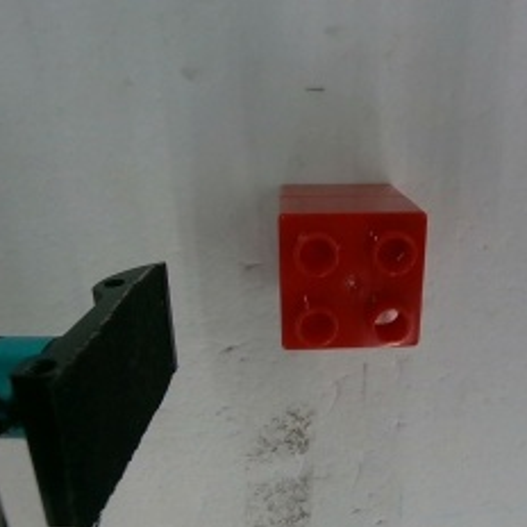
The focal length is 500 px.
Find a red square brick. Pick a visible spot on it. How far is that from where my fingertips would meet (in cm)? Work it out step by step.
Where the fingertips would meet: at (356, 298), depth ≈ 11.2 cm
Red square brick: at (353, 264), depth ≈ 10.4 cm
Forward = object depth − fingertip depth = 10.4 − 11.2 = -0.8 cm
Right of the fingertips ≈ -0.1 cm
Down from the fingertips ≈ -0.8 cm
Straight-line distance = √(forward² + right² + down²) = √((-0.8)² + (-0.1)² + (-0.8)²) = 1.1 cm
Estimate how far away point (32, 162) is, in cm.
13.0
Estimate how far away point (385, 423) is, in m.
0.16
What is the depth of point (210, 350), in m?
0.15
